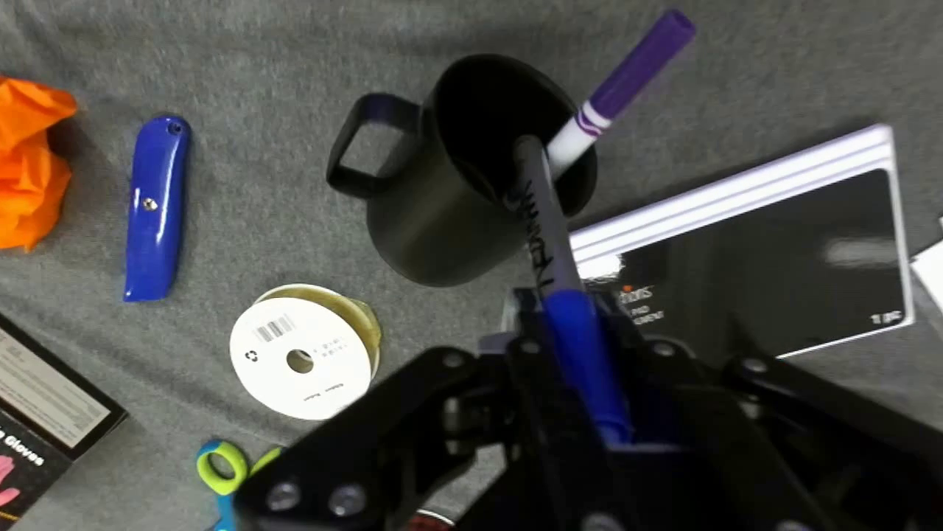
> Which is farther from the spot the photo was taken from, the black cup or the blue utility knife? Use a full sentence.
Between the black cup and the blue utility knife, the greater distance from the camera belongs to the blue utility knife.
> In the real world, how wide is the blue utility knife? Report lengths in m. Use a full sentence.
Edge to edge, the blue utility knife spans 0.033 m.
> distance camera the blue cap
Report lengths in m. Use a full sentence.
In camera coordinates, the blue cap has a depth of 0.143 m.
> Please report the distance between the lens and the white ribbon spool. Report lengths in m. Use a full sentence.
Along the camera's viewing axis, the white ribbon spool is 0.392 m out.
